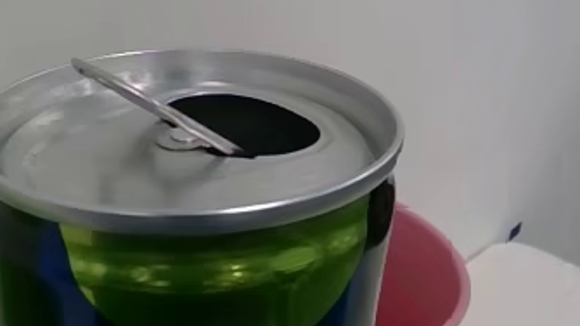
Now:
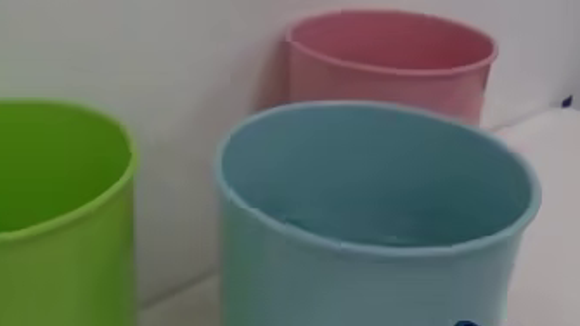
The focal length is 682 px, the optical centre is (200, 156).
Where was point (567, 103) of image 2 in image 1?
[514, 233]
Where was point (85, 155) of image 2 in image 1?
out of view
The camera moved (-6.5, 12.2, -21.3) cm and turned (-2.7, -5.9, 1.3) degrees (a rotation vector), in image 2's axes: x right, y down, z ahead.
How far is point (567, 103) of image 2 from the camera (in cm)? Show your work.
Match in image 1: (514, 233)
Lens distortion: small
Without the rotation = (514, 233) rotated by (2.7, 5.9, -1.3) degrees = (604, 196)
Shift in y = 196 - 103 = 93 px
Pixels from centre = 196 - 156 = 40 px
Depth = (focal length · move down - pixels from centre · move ahead) / shift = (682 · 12.2 - 40 · (-21.3)) / 93 = (8320.4 - (-852)) / 93 = 9172.4 / 93 = 98.6 cm
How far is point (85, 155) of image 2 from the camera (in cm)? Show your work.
Match in image 1: out of view, so can't triangulate
Depth by eye ≈ 43.2 cm
